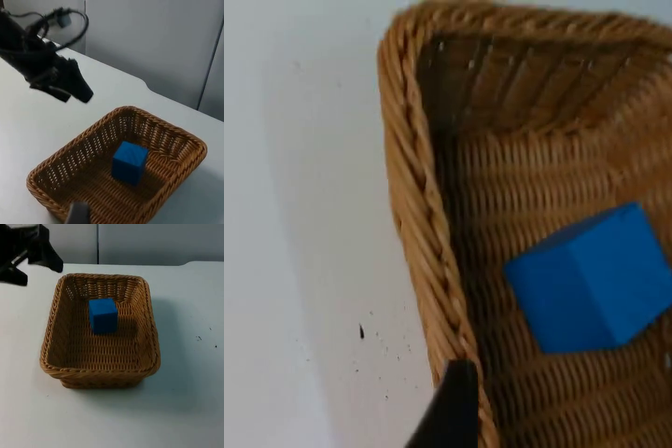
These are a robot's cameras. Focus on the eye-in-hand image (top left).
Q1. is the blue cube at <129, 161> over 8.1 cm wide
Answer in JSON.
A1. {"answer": false}

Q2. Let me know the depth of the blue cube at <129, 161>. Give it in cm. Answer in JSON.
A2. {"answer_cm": 57.0}

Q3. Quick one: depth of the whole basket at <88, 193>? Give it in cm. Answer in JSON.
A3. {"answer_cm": 58.8}

